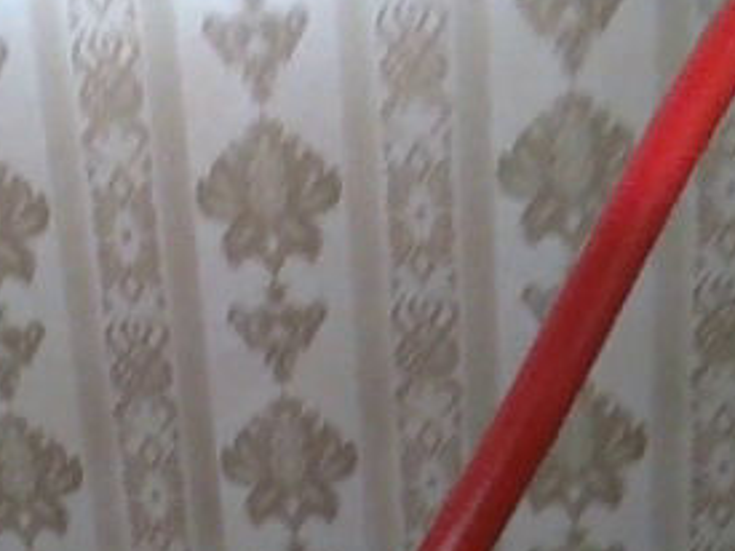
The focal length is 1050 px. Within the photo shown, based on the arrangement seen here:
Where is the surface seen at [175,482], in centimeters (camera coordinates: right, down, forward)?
(-9.8, 10.6, 52.1)

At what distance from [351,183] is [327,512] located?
165 mm

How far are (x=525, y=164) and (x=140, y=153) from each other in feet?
0.589

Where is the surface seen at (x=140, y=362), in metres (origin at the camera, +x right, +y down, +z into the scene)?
(-0.113, 0.043, 0.511)

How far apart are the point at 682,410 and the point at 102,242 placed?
29.3 cm

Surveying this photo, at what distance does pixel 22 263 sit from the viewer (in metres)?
0.501

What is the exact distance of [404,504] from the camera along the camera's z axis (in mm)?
526

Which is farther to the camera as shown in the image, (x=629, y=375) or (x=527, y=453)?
(x=629, y=375)

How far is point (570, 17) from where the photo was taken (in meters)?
0.495

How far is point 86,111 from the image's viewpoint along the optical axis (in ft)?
1.615

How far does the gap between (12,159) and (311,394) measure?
7.29 inches

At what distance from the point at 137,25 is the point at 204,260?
113mm

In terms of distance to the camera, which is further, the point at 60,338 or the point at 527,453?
the point at 60,338

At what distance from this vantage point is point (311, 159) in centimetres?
50.0

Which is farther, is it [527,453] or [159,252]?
[159,252]

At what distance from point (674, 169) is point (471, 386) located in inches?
17.76

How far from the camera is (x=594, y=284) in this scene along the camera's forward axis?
0.229 feet

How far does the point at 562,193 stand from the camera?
0.507 metres

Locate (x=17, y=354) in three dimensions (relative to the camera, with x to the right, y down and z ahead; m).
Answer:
(-0.176, 0.039, 0.508)

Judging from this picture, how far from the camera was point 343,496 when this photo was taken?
52.5 centimetres

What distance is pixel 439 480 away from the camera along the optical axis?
52.5 cm
